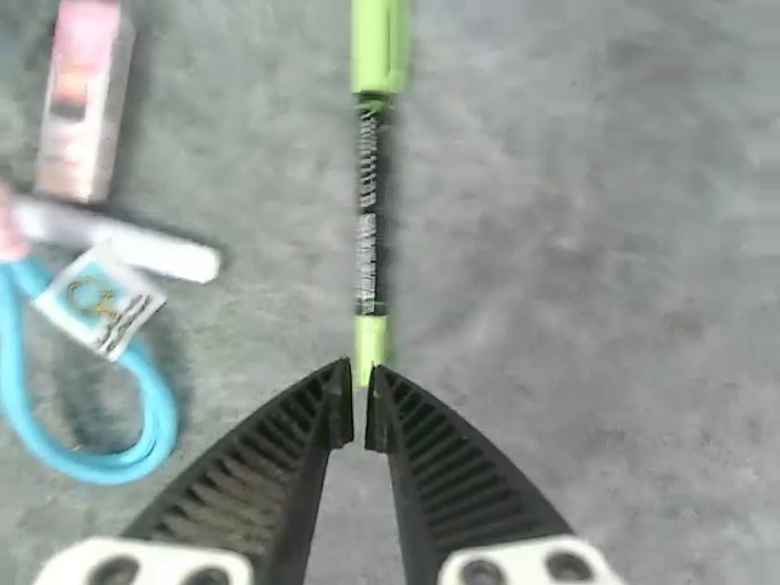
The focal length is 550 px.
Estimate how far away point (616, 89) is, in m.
0.201
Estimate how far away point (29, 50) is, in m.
0.180
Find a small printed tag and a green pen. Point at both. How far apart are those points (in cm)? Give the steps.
Small printed tag: pixel (99, 299), depth ~ 17.9 cm
Green pen: pixel (380, 49), depth ~ 18.7 cm
Gap in the image plane ~ 12.4 cm
Depth gap = 18.7 - 17.9 = 0.8 cm
Straight-line distance = sqrt(gap in the image plane**2 + depth gap**2) = sqrt(12.4**2 + 0.8**2) = 12.4 cm
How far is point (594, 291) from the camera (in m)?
0.207
